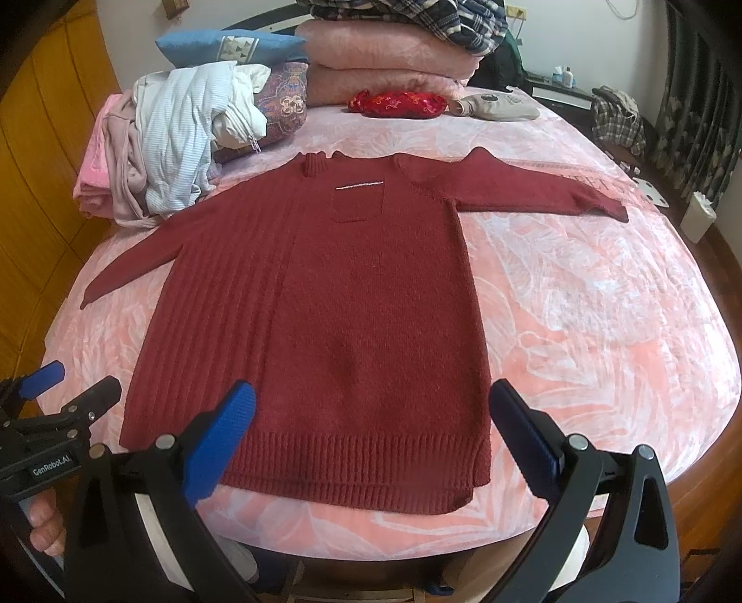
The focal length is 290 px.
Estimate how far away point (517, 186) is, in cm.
42.0
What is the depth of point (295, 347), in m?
0.306
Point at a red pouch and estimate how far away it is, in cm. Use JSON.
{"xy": [413, 105], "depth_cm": 65.4}
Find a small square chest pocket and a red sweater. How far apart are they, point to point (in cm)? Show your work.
Small square chest pocket: pixel (359, 202), depth ≈ 43.6 cm
Red sweater: pixel (320, 283), depth ≈ 35.3 cm
Gap in the image plane ≈ 14.5 cm
Depth gap = 43.6 − 35.3 = 8.3 cm
Distance = √(gap in the image plane² + depth gap²) = √(14.5² + 8.3²) = 16.7 cm
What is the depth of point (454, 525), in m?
0.187
